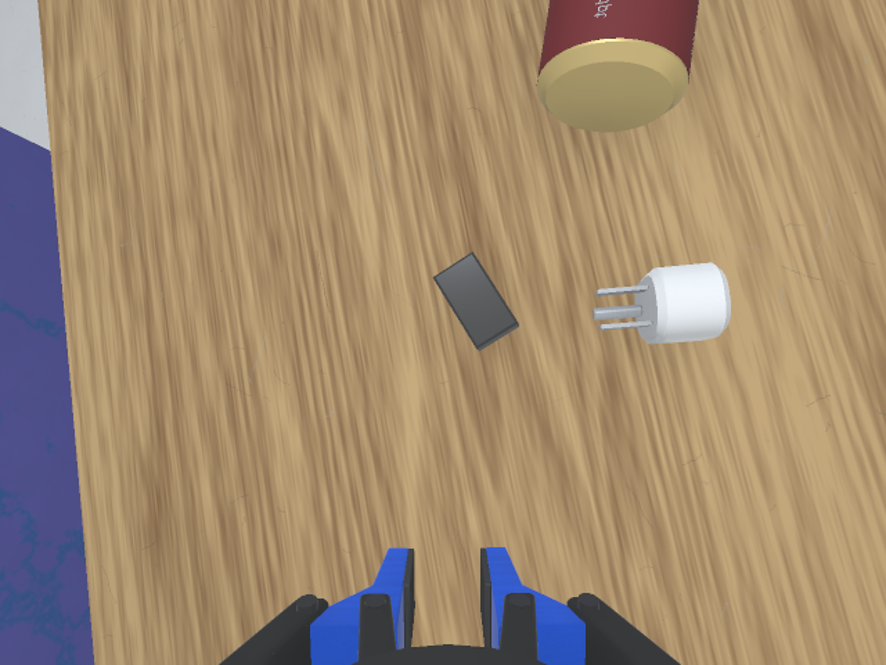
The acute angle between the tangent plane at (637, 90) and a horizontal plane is 90 deg.
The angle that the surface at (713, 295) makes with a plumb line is 90 deg.
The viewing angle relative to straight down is 11 deg.
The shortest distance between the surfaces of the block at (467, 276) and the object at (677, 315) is 29 millimeters.
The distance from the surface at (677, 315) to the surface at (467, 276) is 78 millimeters.
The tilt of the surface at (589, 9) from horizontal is 26 deg.
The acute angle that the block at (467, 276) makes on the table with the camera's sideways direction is 59 deg.
